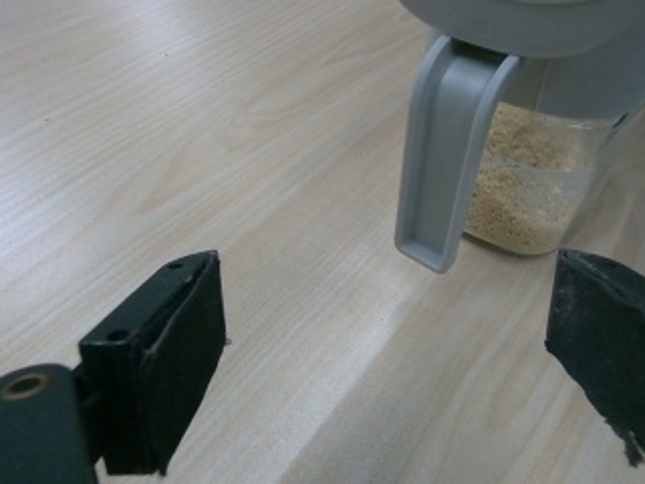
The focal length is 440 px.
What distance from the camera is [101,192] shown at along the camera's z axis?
0.737ft

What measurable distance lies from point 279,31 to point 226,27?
4.4 centimetres

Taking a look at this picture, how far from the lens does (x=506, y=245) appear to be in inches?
6.74

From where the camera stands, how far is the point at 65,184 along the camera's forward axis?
23.2 centimetres

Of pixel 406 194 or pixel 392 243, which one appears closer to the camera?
pixel 406 194

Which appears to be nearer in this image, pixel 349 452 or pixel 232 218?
pixel 349 452

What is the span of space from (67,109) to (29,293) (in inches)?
5.69

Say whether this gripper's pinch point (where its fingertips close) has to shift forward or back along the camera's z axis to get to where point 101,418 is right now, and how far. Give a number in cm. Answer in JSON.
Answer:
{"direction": "back", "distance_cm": 4.8}

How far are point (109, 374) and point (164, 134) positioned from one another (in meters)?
0.215

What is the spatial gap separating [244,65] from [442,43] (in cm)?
21.8

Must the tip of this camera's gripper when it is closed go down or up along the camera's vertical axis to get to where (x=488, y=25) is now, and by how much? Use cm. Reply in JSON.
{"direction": "up", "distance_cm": 6.0}

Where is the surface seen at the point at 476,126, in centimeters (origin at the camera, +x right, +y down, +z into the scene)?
(4.0, -3.0, 11.1)

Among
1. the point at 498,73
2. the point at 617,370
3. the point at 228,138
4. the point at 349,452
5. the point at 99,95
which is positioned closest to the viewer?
the point at 617,370

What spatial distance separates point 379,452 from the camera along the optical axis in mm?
133

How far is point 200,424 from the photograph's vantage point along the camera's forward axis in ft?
0.474

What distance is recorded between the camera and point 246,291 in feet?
0.584

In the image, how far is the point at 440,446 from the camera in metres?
0.133

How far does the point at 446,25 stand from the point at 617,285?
0.076 metres

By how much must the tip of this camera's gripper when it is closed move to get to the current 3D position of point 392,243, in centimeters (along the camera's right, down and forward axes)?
(1.3, -0.7, 7.5)

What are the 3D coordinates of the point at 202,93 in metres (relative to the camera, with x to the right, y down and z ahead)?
(-0.075, -0.094, 0.282)

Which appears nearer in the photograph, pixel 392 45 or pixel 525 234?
pixel 525 234

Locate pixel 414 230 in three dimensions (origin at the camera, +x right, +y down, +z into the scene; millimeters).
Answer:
(31, -4, 147)

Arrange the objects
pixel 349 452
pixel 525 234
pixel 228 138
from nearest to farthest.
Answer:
pixel 349 452 → pixel 525 234 → pixel 228 138

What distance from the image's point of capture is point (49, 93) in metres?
0.295

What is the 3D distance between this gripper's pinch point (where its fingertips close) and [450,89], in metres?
0.050

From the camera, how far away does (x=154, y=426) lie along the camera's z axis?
67 mm

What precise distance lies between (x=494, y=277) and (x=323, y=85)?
0.170 m
